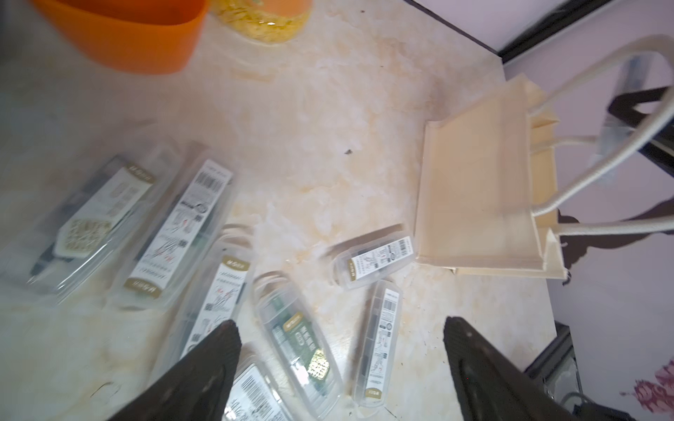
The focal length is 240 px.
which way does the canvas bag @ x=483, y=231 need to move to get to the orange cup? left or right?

left

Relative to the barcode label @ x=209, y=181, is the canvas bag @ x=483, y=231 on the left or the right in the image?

right

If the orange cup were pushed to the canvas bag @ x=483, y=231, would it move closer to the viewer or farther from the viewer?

farther

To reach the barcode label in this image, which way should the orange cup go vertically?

down

